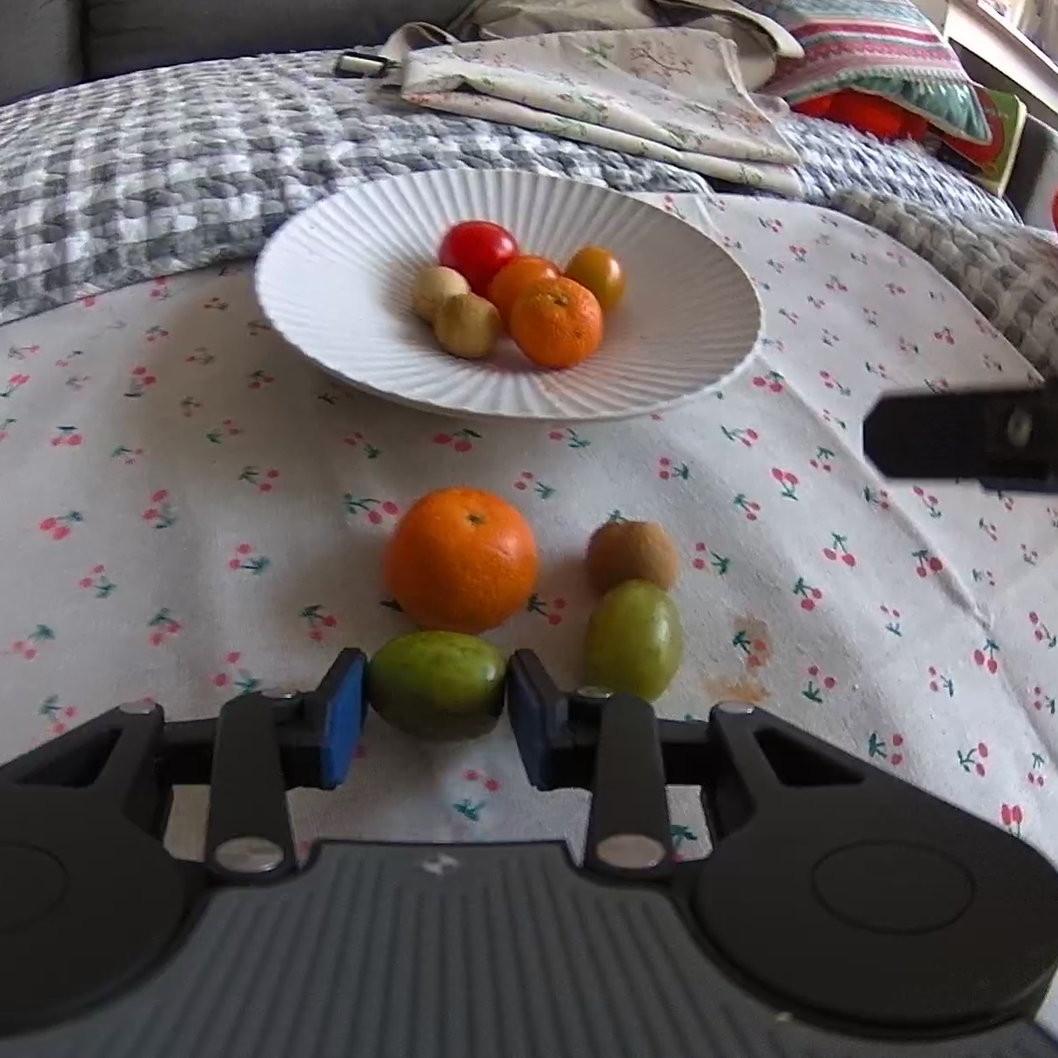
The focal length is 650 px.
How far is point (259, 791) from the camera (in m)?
0.072
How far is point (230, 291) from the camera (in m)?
0.310
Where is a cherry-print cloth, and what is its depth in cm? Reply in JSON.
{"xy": [13, 537], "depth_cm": 20.9}
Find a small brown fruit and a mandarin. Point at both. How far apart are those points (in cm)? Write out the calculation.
Small brown fruit: at (632, 554), depth ≈ 18.7 cm
Mandarin: at (557, 321), depth ≈ 24.2 cm
Gap in the image plane ≈ 8.7 cm
Depth gap = 24.2 − 18.7 = 5.5 cm
Distance = √(gap in the image plane² + depth gap²) = √(8.7² + 5.5²) = 10.3 cm
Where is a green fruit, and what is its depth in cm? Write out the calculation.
Position in the image: (437, 682)
Edge pixels: (428, 738), (440, 631)
Apparent size = √((440 − 428)² + (738 − 631)²) = 108 px
Real size ≈ 2.5 cm
Distance = focal length × real size / apparent size = 650 × 2.5 / 108 = 15.0 cm
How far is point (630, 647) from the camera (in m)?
0.165
